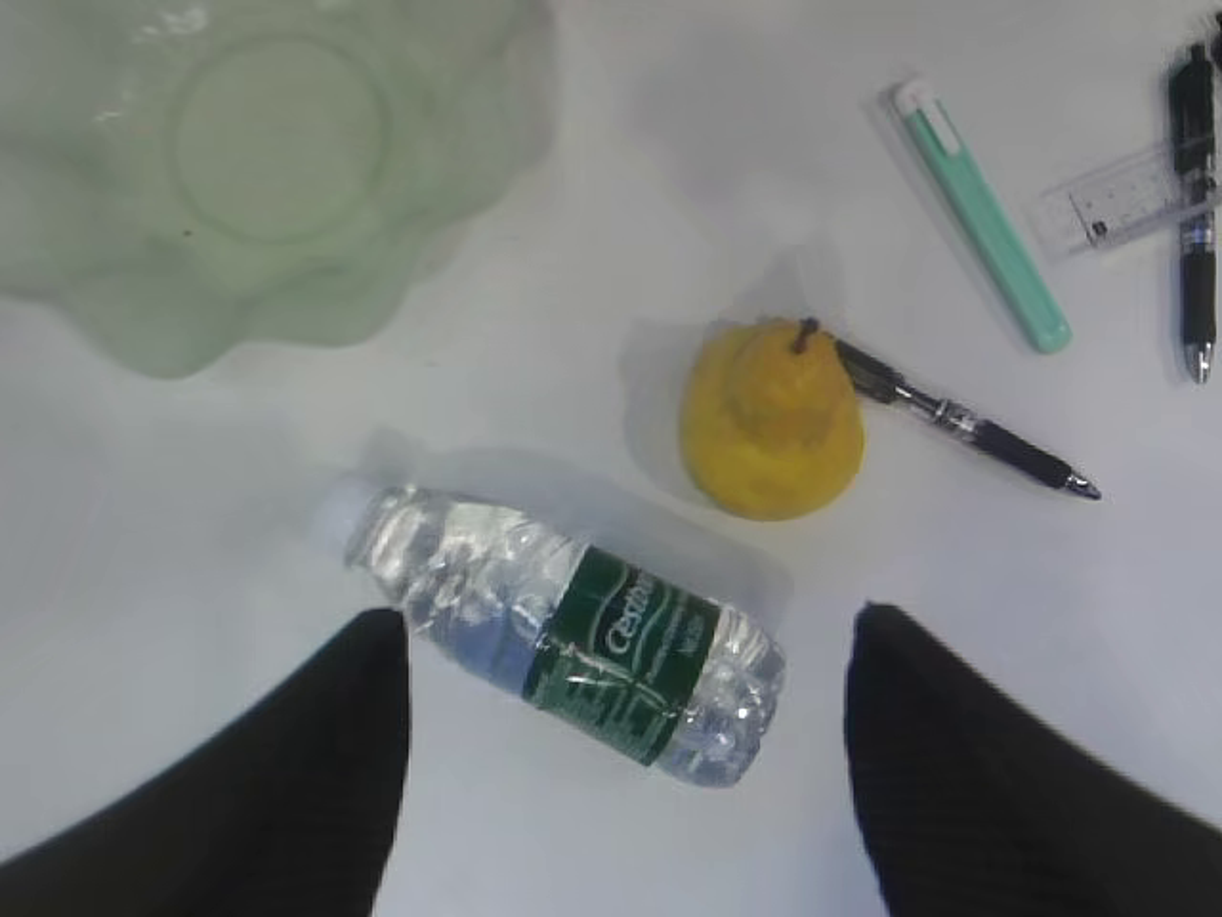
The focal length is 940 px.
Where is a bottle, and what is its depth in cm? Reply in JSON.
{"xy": [659, 669], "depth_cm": 31.2}
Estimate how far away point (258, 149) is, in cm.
39.1
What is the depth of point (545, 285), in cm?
38.5
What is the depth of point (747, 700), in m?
0.32
